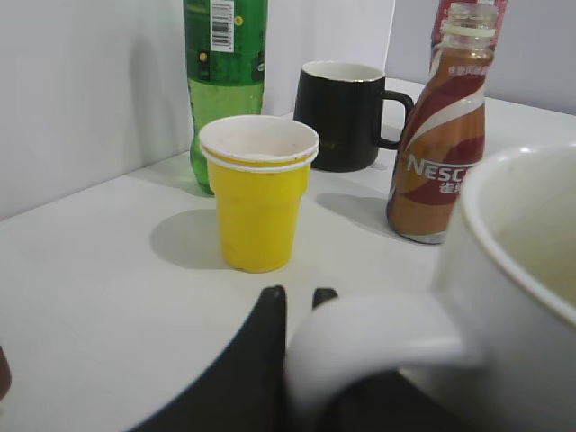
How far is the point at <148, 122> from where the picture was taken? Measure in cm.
About 39.0 centimetres.
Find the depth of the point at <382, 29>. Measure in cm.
The point at <382, 29> sits about 72.6 centimetres away.
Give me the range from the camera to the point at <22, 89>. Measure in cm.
Depth: 29.5 centimetres.
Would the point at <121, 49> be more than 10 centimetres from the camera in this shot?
Yep
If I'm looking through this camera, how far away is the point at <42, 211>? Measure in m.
0.323 metres.
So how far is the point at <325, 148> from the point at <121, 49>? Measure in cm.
Straight line: 18.8 centimetres.
